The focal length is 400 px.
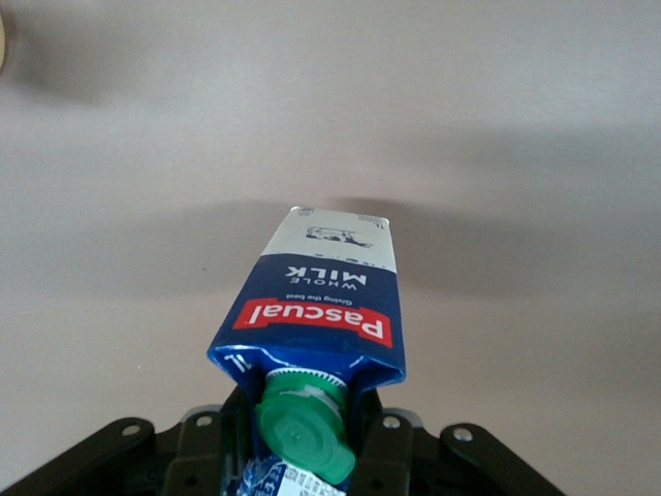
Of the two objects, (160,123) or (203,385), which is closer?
(160,123)

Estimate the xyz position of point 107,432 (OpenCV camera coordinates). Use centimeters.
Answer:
(-6.2, 4.9, 10.9)

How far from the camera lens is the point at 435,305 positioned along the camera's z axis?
0.43 m

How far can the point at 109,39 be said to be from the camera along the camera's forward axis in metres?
0.36

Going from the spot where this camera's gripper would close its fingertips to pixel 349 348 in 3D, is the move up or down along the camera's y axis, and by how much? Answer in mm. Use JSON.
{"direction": "up", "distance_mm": 30}

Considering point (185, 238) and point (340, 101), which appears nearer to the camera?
point (340, 101)

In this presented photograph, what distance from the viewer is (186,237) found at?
1.363 feet

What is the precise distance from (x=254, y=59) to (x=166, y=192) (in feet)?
0.51

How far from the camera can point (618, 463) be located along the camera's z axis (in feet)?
1.58

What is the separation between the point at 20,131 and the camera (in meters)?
0.39

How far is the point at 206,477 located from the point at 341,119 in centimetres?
33.6

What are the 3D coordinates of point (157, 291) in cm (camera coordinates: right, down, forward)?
(-19.3, 4.3, 43.7)

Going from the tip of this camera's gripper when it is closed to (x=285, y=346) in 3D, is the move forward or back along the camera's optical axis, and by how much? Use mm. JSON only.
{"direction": "back", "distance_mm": 32}

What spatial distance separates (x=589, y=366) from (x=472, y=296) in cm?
16.1

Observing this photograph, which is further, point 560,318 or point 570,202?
point 560,318

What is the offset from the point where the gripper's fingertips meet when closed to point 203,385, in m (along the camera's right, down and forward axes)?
(-0.144, 0.096, 0.309)

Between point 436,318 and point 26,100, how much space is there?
0.46 metres

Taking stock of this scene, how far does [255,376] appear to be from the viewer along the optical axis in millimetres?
140

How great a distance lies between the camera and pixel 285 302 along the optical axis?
0.16 m

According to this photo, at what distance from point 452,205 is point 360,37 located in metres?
0.17

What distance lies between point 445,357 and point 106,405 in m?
0.41

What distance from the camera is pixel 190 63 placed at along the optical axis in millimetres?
363

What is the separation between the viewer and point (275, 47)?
0.35 meters

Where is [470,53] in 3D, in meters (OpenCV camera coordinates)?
(0.120, -0.175, 0.349)

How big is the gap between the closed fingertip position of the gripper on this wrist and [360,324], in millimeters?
45

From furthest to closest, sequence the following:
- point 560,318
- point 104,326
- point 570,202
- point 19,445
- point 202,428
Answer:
point 19,445
point 104,326
point 560,318
point 570,202
point 202,428

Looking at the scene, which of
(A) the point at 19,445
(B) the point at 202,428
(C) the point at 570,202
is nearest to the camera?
(B) the point at 202,428
